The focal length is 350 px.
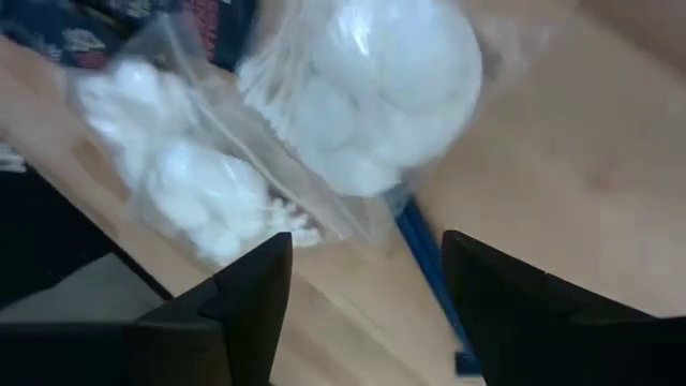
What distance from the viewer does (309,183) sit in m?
0.17

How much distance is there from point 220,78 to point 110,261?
0.908 feet

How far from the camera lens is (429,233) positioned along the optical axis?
155mm

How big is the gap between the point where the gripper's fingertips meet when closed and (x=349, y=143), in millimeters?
42

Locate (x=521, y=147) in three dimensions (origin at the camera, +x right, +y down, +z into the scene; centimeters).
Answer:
(6.4, -1.7, 12.4)

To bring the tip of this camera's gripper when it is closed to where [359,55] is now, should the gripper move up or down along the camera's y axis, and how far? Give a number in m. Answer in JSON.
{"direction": "up", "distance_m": 0.063}

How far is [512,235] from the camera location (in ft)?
0.45

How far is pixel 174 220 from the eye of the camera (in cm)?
18.1

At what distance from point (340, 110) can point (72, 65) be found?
0.15m

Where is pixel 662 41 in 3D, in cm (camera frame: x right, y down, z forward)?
(8.9, -4.2, 9.5)

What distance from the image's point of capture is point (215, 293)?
6.7 cm

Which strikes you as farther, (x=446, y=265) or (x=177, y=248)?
(x=177, y=248)

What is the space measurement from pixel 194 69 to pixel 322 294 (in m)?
0.14

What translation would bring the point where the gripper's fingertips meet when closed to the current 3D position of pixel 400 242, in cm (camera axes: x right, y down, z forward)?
(1.7, 0.5, 5.7)

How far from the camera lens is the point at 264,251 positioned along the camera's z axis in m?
0.09

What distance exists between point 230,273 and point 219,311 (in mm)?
16

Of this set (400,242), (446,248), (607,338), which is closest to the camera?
(607,338)

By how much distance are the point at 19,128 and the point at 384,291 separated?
36.0 cm

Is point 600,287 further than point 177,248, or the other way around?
point 177,248

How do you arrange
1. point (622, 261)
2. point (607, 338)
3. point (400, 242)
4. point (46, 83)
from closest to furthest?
point (607, 338)
point (622, 261)
point (400, 242)
point (46, 83)

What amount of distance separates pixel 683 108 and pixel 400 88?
8.1 cm

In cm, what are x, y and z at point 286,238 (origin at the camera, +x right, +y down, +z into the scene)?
(-1.6, 1.3, 9.9)

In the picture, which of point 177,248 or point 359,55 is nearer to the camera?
point 359,55

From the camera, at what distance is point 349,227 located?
17.5 cm

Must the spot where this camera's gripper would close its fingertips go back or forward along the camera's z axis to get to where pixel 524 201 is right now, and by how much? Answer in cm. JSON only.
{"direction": "forward", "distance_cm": 2.1}

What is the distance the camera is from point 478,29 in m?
0.12

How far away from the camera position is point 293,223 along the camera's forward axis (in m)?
0.17
